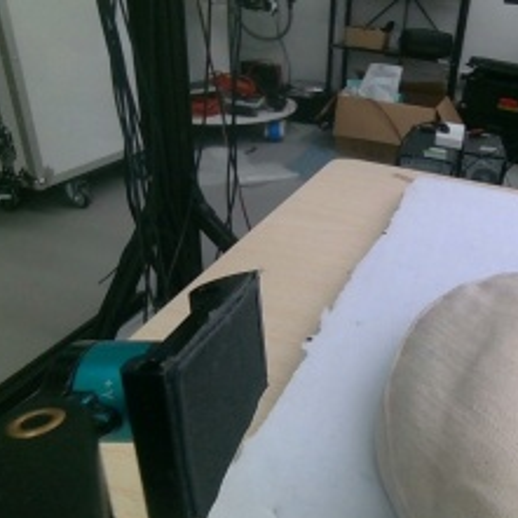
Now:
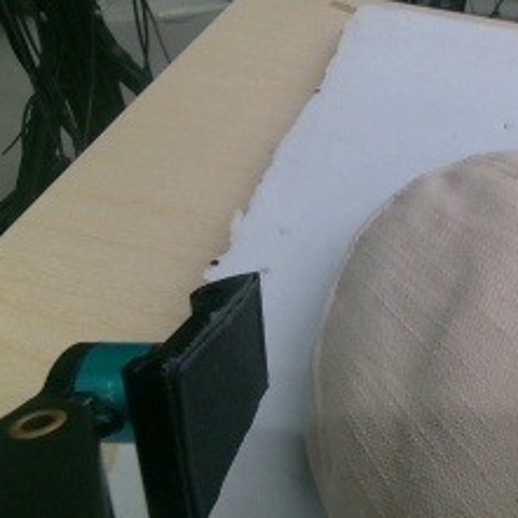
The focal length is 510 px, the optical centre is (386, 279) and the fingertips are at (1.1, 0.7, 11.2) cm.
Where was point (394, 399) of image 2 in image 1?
[442, 401]
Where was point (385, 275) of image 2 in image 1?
[436, 338]
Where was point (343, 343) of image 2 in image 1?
[407, 378]
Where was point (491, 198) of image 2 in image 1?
[511, 295]
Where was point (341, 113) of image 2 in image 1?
[402, 249]
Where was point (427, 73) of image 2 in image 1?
[469, 225]
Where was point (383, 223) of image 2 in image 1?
[436, 310]
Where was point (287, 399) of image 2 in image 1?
[362, 428]
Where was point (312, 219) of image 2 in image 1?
[381, 316]
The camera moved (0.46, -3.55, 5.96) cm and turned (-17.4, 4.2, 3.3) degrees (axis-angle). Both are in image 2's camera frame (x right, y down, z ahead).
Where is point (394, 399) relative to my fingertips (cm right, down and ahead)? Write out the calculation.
In image 1: (442, 401)
Lens distortion: small
Corrected for the turn = (442, 401) rotated by (17.4, -4.2, -3.3) degrees = (406, 241)
Disparity in y = 241 - 399 = -158 px
Pixels from centre = 241 - 279 = -38 px
Depth = (focal length · move down - pixels from centre · move ahead) / disparity = (510 · (-3.55) - (-38) · 5.96) / (-158) = (-1810.5 - (-226.48)) / (-158) = -1584.02 / (-158) = 10.0 cm
Right of the camera = (x - centre x) · depth / focal length = (394 - 386) · 10.0 / 510 = 0.2 cm
Down from the camera = (y - centre y) · depth / focal length = (399 - 279) · 10.0 / 510 = 2.4 cm
Offset = (right, down, depth) - fingertips = (0.2, 2.4, 10.0) - (1.1, 0.7, 11.2) = (-0.9, 1.7, -1.2) cm
Between the fingers? maybe
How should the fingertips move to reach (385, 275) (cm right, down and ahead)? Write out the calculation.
In image 1: (436, 338)
Lens distortion: small
Corrected for the turn = (436, 338) rotated by (17.4, -4.2, -3.3) degrees = (397, 180)
Disparity in y = 180 - 275 = -95 px
Pixels from centre = 180 - 279 = -99 px
Depth = (focal length · move down - pixels from centre · move ahead) / disparity = (510 · (-3.55) - (-99) · 5.96) / (-95) = (-1810.5 - (-590.04)) / (-95) = -1220.46 / (-95) = 12.8 cm
Right of the camera = (x - centre x) · depth / focal length = (385 - 386) · 12.8 / 510 = 0.0 cm
Down from the camera = (y - centre y) · depth / focal length = (275 - 279) · 12.8 / 510 = -0.1 cm
Offset = (right, down, depth) - fingertips = (0.0, -0.1, 12.8) - (1.1, 0.7, 11.2) = (-1.1, -0.8, 1.6) cm
Between the fingers? no
